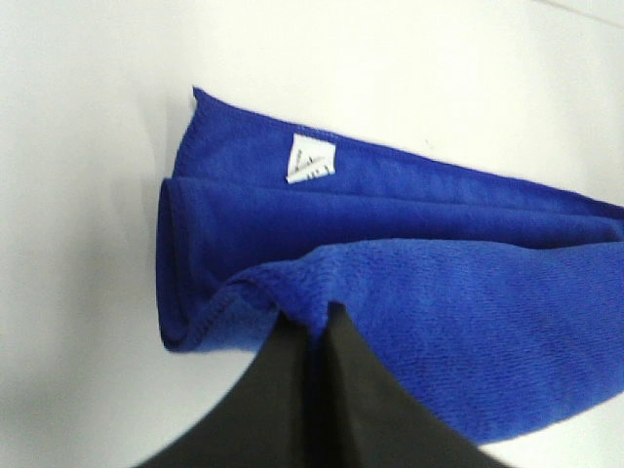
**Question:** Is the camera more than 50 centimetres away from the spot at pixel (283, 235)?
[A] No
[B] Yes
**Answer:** A

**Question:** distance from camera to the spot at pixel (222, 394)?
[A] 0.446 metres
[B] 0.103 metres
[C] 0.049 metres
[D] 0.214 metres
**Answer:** D

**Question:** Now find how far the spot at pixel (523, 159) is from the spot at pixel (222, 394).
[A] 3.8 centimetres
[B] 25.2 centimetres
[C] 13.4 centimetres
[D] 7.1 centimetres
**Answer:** B

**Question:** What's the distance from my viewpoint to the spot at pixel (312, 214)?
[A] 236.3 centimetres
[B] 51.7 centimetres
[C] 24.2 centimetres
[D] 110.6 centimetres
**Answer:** C

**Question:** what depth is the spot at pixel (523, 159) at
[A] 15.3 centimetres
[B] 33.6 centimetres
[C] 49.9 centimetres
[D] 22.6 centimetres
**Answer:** B

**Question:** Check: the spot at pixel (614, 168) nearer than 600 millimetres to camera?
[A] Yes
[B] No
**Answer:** A

